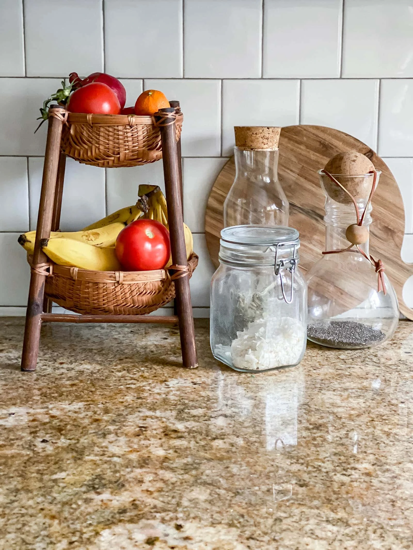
* **the upper wicker basket at (x=113, y=139) to the woven wicker basket at (x=112, y=290) dist (inches):** 7
* **the leather cord tie at (x=359, y=222) distance to camera (inches):** 41
* **the woven wicker basket at (x=112, y=290) z distance from camera (inches):** 39
* **3D dist the two-tier fruit basket stand at (x=109, y=286) to the surface at (x=222, y=337) (inches):** 6
* **3D dist the leather cord tie at (x=359, y=222) to the bunch of bananas at (x=104, y=235) (inches):** 12
* **the bunch of bananas at (x=104, y=235) camera range (inches):** 43
* **Euclidean distance the glass bottle with seeds at (x=349, y=263) to the surface at (x=6, y=86) (inches):** 20
* **depth at the glass bottle with seeds at (x=349, y=263) (inches):** 43
